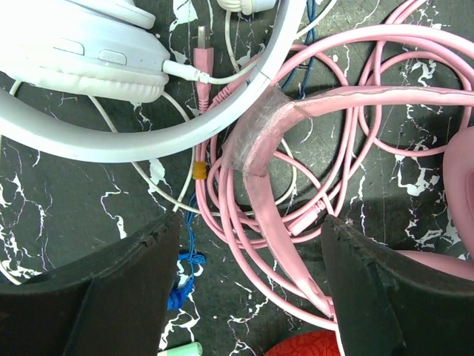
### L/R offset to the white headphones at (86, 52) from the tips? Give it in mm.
left: 67 mm

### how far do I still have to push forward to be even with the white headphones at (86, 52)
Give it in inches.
approx. 1.7 in

